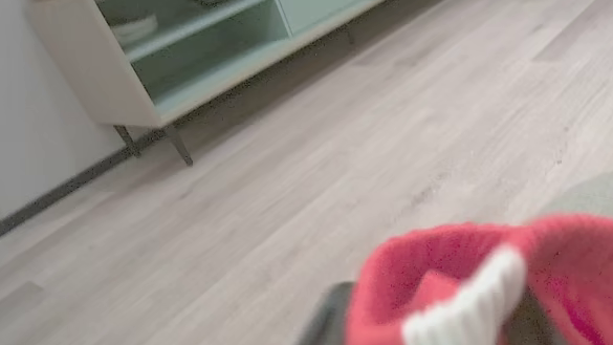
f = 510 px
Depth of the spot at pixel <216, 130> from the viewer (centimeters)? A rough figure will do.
183 cm.
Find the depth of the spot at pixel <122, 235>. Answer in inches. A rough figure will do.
54 in.
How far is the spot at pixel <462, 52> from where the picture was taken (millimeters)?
1707 mm.
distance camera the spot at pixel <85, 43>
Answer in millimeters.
1550 mm.
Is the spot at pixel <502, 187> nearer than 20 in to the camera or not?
No.
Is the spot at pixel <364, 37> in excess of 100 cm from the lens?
Yes.
